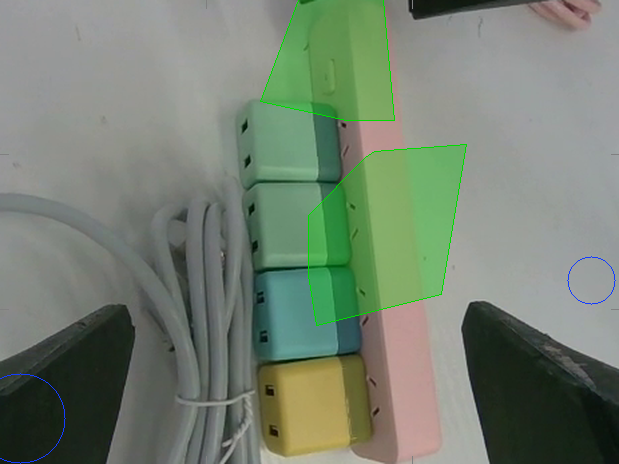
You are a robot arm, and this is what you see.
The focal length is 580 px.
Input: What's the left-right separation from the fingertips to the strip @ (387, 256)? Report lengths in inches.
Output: Right: 1.6 inches
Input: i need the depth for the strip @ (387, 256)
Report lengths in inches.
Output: ~10.6 inches
